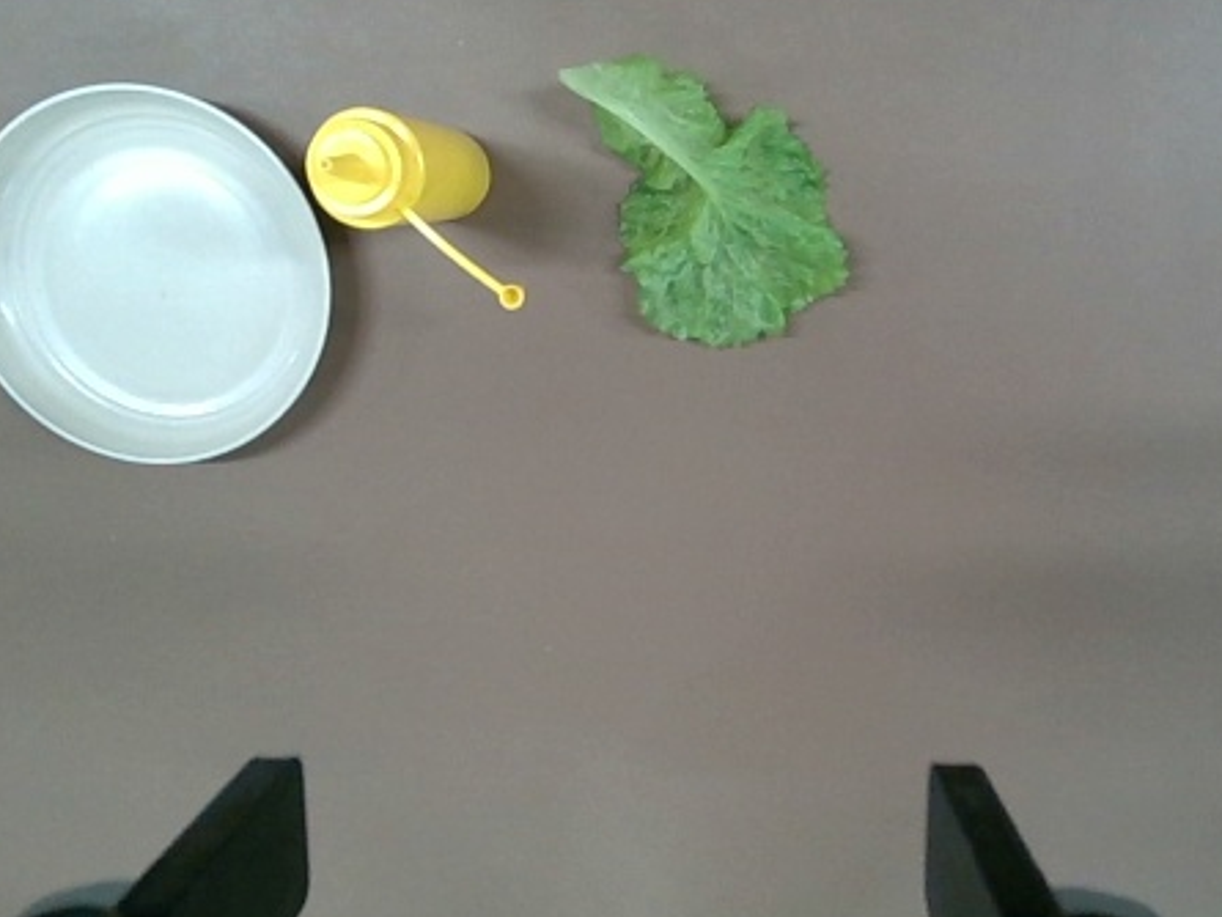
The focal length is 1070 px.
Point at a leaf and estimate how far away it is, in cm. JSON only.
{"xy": [734, 248], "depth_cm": 54.7}
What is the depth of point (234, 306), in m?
0.568
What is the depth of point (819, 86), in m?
0.546
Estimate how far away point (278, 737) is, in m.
0.630
